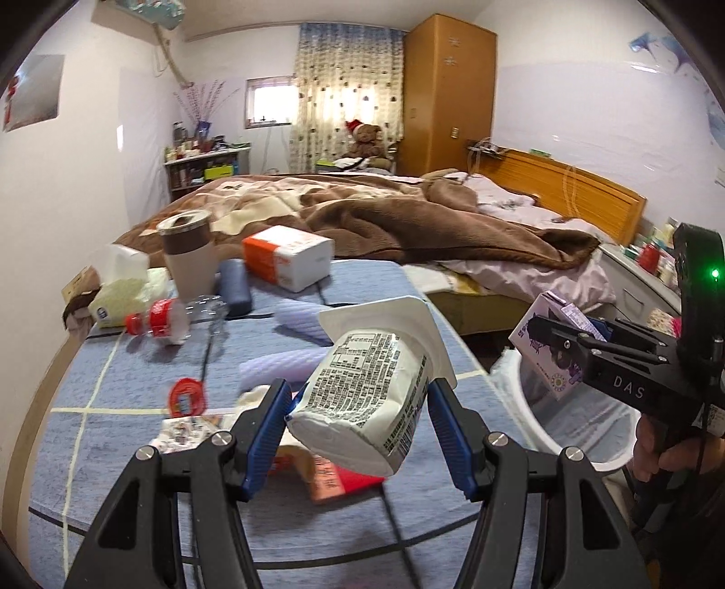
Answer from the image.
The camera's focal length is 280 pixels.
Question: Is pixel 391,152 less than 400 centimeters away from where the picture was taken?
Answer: yes

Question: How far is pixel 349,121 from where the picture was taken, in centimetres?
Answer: 217.1 centimeters or so.

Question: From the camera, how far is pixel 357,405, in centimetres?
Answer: It's about 9.1 centimeters away.

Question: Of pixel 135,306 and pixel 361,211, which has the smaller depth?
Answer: Pixel 135,306 is nearer the lens.

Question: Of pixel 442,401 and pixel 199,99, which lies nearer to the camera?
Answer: I'd say pixel 442,401.

